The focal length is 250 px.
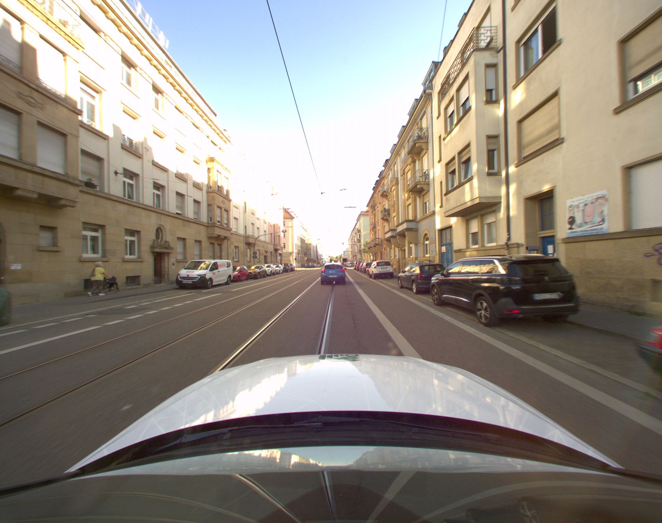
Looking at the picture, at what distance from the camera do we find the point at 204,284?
1603cm

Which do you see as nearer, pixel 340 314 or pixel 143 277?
pixel 340 314

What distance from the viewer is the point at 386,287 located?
14.7m

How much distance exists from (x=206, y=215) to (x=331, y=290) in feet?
56.3

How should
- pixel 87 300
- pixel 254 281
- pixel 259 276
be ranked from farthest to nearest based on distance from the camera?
1. pixel 259 276
2. pixel 254 281
3. pixel 87 300

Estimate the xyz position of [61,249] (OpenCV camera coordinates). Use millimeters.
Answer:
(-12453, -458, 11244)

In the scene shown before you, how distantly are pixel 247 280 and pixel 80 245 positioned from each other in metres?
13.0

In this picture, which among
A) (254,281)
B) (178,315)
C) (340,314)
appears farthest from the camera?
(254,281)

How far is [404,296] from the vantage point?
36.2 ft

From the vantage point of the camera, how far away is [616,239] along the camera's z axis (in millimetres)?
6549

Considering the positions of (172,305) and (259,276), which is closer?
(172,305)

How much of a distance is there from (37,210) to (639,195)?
810 inches

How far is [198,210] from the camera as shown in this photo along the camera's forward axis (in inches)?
907

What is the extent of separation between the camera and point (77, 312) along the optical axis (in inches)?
340

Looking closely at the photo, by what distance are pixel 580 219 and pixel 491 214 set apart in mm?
4723

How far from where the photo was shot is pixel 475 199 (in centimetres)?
1133

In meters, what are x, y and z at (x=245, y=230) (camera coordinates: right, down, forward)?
(-12.34, -4.00, 33.76)

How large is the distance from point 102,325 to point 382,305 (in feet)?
26.7

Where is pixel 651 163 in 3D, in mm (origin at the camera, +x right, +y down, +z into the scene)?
(7598, -2295, 5950)

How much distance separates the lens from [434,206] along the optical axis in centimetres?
1869

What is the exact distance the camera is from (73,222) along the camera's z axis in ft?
38.8

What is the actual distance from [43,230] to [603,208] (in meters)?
20.6

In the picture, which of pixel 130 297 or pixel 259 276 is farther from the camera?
pixel 259 276
